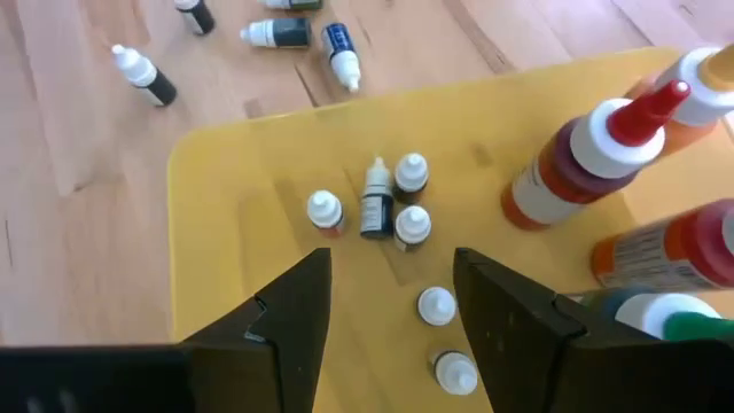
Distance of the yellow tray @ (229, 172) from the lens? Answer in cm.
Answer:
Approximately 21.5 cm.
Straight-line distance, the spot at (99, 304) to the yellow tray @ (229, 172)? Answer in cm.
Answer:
Approximately 11.1 cm.
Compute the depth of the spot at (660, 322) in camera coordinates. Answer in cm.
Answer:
Approximately 11.5 cm.
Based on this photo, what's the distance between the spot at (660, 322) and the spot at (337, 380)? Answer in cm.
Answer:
Approximately 15.0 cm.
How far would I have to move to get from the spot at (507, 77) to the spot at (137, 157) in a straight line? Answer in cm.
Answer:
Approximately 23.2 cm.
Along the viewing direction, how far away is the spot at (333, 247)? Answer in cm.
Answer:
Approximately 22.4 cm.
